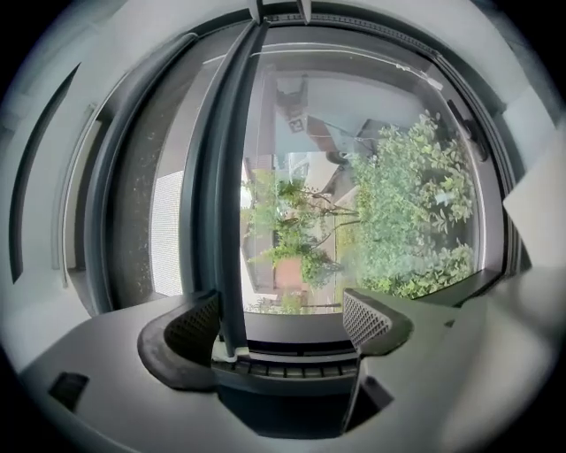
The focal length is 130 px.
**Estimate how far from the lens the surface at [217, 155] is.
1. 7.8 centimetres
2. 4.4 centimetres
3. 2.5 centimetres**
1

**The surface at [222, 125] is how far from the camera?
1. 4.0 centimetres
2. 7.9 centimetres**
2

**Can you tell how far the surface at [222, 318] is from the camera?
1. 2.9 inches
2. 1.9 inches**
1

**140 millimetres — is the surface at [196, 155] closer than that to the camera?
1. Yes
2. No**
1

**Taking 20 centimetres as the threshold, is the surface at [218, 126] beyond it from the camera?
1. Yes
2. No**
2

